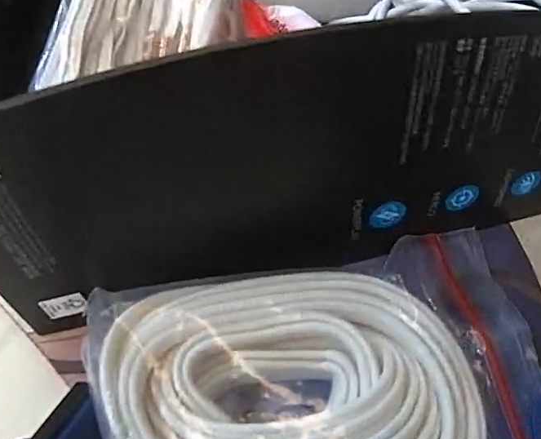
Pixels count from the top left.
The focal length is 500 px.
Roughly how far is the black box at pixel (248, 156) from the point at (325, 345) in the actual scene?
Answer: 44 millimeters.
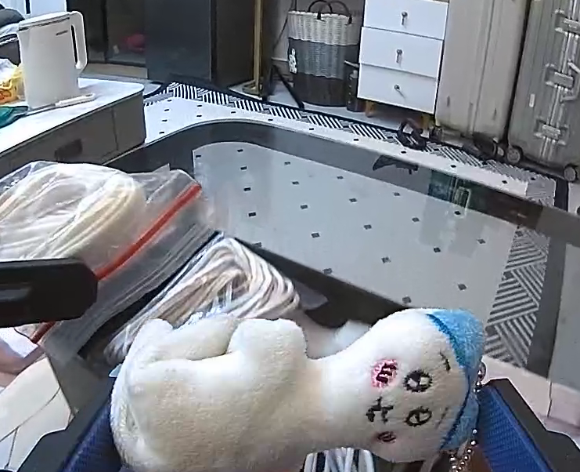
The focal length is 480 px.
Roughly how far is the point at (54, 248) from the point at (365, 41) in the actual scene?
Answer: 1941 millimeters.
